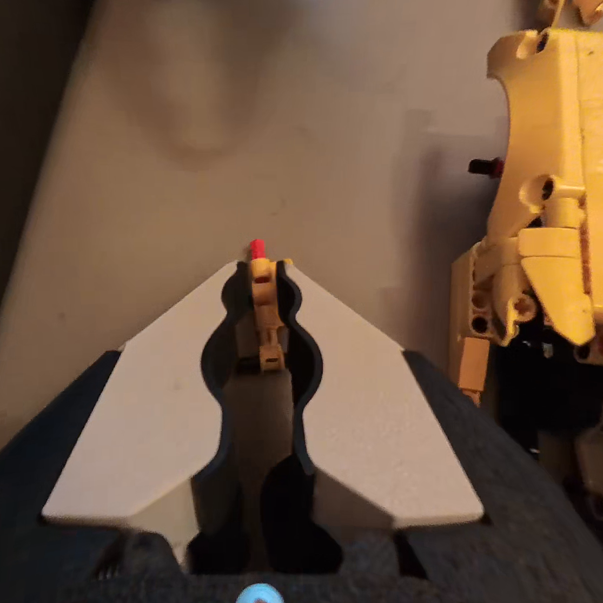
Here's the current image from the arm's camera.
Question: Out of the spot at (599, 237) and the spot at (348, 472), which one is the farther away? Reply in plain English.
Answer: Between the spot at (348, 472) and the spot at (599, 237), the one that lies farther from the camera is the spot at (599, 237).

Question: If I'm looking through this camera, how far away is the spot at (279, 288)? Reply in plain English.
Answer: The photo places the spot at (279, 288) at a depth of 12.9 cm.

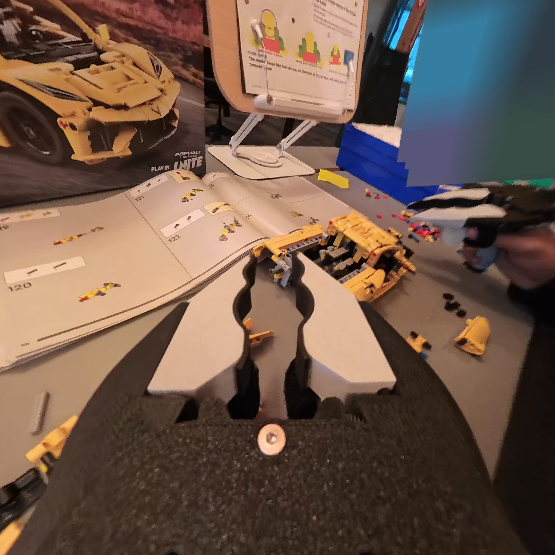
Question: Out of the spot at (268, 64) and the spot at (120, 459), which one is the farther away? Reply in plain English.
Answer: Between the spot at (120, 459) and the spot at (268, 64), the one that lies farther from the camera is the spot at (268, 64).

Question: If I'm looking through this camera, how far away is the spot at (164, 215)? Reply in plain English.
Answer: The photo places the spot at (164, 215) at a depth of 28.5 cm.

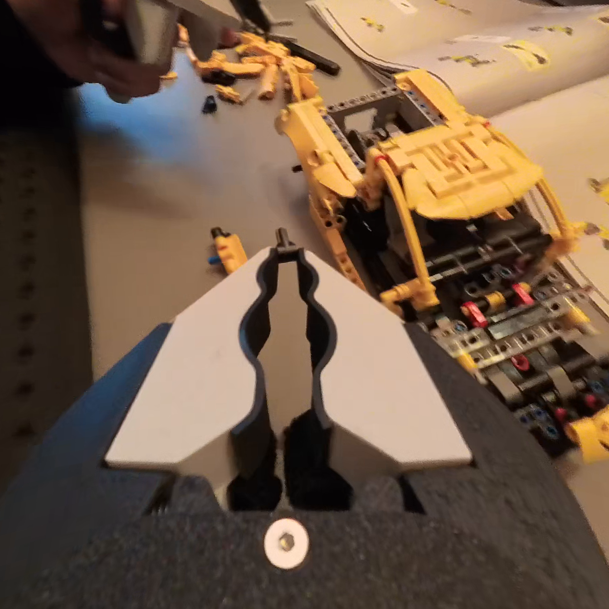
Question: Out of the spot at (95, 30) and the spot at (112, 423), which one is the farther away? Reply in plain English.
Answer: Between the spot at (112, 423) and the spot at (95, 30), the one that lies farther from the camera is the spot at (95, 30).

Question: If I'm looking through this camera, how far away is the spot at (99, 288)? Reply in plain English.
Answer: The photo places the spot at (99, 288) at a depth of 23.4 cm.

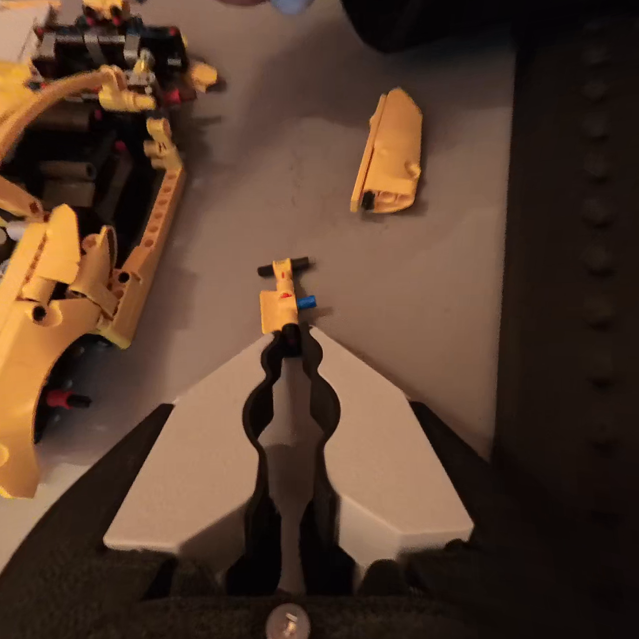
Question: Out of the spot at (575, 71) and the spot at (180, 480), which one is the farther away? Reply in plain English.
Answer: Between the spot at (180, 480) and the spot at (575, 71), the one that lies farther from the camera is the spot at (575, 71).

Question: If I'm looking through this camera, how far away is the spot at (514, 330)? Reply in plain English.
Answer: The photo places the spot at (514, 330) at a depth of 15.1 cm.

